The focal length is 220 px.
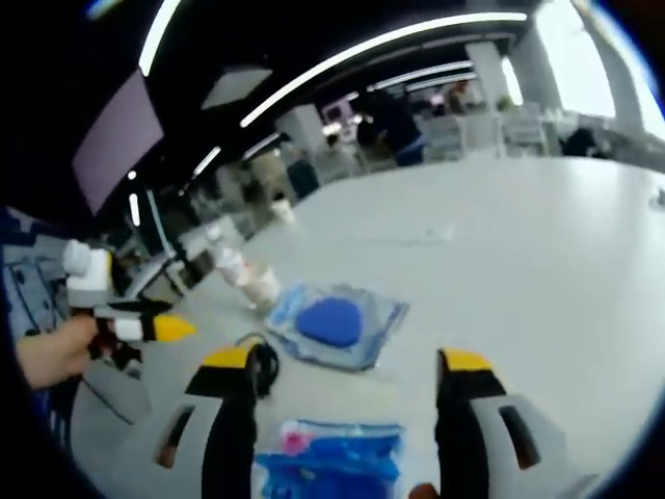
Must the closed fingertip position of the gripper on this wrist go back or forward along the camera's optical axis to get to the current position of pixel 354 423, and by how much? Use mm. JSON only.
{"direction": "forward", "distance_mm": 43}

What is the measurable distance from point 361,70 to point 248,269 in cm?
530.9

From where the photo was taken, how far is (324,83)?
3.886 metres

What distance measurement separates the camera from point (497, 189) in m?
0.455

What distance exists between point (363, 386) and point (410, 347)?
2.72 inches

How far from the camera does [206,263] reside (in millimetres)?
1851

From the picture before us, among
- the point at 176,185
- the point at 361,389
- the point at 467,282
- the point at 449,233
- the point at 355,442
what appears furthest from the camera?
the point at 176,185

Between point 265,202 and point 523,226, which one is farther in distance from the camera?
point 265,202

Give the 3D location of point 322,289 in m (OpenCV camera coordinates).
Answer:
(-0.033, 0.060, 0.363)

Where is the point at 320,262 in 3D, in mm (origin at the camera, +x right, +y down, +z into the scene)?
(-48, 19, 475)

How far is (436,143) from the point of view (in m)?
2.487

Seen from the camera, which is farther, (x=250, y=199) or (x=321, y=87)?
(x=250, y=199)

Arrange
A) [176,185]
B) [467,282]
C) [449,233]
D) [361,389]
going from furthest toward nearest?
[176,185] → [449,233] → [467,282] → [361,389]

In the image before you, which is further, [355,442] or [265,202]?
[265,202]

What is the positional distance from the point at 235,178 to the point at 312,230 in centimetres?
495.6

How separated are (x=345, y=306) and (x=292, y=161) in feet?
11.765

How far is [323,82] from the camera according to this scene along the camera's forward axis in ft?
12.691

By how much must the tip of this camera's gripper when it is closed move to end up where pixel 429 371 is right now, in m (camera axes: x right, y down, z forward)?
(0.079, 0.067, 0.064)

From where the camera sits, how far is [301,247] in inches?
22.93

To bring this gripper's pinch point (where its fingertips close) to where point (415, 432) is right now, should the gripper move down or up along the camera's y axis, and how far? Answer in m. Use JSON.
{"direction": "down", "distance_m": 0.106}

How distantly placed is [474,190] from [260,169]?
4988 millimetres

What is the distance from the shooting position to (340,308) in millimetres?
309

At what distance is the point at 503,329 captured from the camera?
7.43 inches

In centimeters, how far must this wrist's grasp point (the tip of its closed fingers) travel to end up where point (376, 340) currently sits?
12.0

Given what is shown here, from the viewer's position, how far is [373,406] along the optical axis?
7.13 inches

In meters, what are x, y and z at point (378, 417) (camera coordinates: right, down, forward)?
(0.035, 0.159, 0.169)

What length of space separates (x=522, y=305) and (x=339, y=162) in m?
2.920
